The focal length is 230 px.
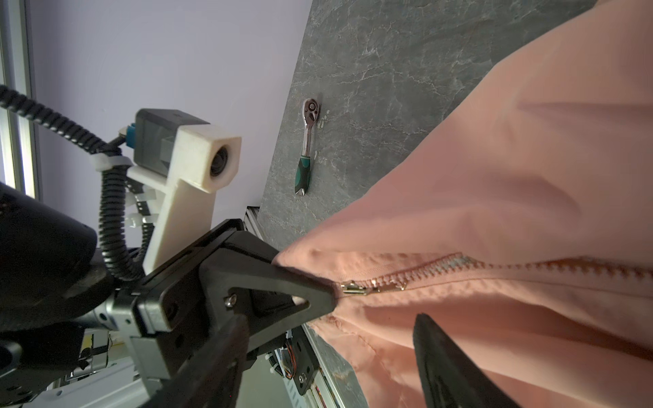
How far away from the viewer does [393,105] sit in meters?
0.269

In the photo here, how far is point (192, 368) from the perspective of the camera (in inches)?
2.60

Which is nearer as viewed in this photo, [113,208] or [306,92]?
[113,208]

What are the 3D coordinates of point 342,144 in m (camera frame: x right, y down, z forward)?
(0.019, -0.072, 0.336)

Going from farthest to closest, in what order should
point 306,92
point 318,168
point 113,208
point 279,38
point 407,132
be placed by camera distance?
point 279,38, point 306,92, point 318,168, point 407,132, point 113,208

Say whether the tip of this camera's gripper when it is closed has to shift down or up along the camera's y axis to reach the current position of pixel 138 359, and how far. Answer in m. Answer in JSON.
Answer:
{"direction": "down", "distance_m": 0.029}

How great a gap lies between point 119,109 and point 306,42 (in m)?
0.353

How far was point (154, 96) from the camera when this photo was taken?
41.3 cm

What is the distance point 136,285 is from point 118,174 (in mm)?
57

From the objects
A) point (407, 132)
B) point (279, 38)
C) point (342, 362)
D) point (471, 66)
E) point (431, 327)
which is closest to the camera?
point (431, 327)

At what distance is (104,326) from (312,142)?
0.328 metres

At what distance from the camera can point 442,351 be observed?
0.069 metres

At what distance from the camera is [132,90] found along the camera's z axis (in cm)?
39.6

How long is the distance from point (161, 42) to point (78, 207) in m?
0.324

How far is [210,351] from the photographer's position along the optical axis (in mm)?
73

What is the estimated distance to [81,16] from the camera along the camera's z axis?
0.336 meters

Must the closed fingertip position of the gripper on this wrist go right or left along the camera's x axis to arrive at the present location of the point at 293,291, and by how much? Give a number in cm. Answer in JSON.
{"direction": "left", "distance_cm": 2.1}

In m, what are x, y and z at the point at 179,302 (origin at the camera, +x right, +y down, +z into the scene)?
(-0.079, 0.052, 0.120)

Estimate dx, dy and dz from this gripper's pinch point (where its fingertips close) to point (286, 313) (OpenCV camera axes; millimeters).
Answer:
(-27, 20, 53)

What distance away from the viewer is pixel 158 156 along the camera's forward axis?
124 millimetres

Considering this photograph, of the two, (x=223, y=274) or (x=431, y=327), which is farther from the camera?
(x=223, y=274)

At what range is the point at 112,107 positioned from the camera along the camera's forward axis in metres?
0.392

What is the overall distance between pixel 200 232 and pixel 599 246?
0.755 ft

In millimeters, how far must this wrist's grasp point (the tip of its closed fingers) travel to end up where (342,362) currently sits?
265

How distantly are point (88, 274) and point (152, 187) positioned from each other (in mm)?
56

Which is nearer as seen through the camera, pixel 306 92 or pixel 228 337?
pixel 228 337

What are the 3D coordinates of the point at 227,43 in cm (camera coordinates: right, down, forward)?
(-19.5, -27.2, 43.5)
